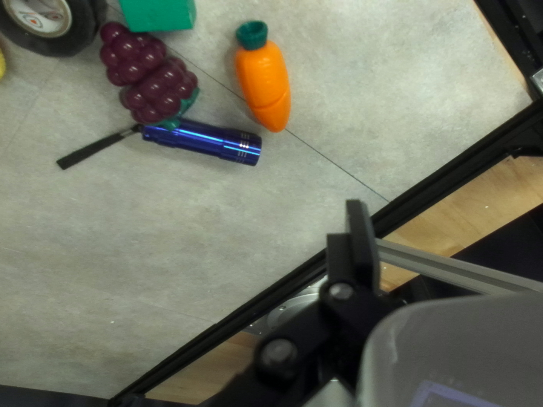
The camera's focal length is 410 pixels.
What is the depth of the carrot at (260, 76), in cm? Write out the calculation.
Actual span ≈ 3.4 cm
Edge pixels: (238, 83), (287, 70)
Apparent span = √((287 - 238)² + (83 - 70)²) = 51 px
Depth = focal length × actual span / apparent span = 410 × 3.4 / 51 = 27.3 cm
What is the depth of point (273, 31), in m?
0.278
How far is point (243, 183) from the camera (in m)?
0.376
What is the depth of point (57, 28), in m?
0.228
